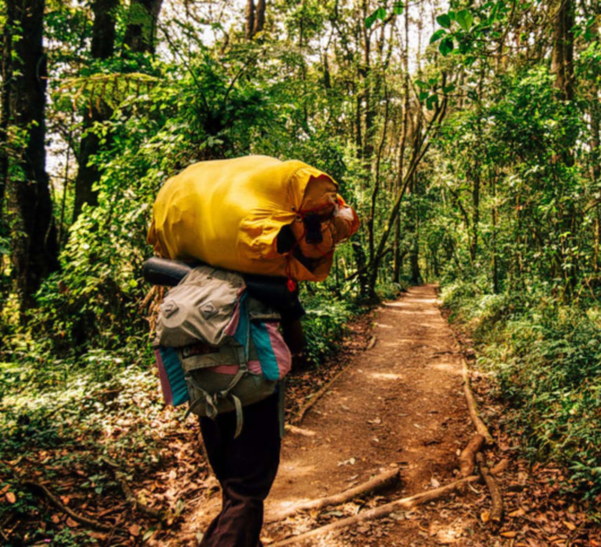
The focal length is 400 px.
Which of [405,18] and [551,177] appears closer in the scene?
[551,177]

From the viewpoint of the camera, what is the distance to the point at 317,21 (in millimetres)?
17094

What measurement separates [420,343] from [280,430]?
8.61 metres

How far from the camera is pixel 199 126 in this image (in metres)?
5.25

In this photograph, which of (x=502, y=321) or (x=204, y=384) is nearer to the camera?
(x=204, y=384)

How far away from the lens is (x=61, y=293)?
6891 millimetres

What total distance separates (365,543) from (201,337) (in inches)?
93.5

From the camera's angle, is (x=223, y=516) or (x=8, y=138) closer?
(x=223, y=516)

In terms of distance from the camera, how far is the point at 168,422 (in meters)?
4.72

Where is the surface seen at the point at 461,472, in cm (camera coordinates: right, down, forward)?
(161, 200, 401)

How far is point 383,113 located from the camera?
1989cm

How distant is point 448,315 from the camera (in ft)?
47.8

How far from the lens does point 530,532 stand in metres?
3.18

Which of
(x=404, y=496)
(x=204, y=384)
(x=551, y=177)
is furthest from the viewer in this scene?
(x=551, y=177)

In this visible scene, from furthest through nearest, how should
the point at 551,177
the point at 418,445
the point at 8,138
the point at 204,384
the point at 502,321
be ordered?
the point at 502,321 > the point at 551,177 > the point at 8,138 > the point at 418,445 > the point at 204,384

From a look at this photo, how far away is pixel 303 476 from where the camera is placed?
4176 millimetres

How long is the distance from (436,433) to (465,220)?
1135 centimetres

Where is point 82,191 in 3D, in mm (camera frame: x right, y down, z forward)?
(-4574, -1718, 8406)

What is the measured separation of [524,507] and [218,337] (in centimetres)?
329

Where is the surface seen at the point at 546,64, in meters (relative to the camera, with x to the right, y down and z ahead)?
(5.96, -5.06, 9.73)

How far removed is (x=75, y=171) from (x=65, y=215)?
217 cm

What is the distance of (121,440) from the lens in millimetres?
4289

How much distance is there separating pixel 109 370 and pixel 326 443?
3173mm
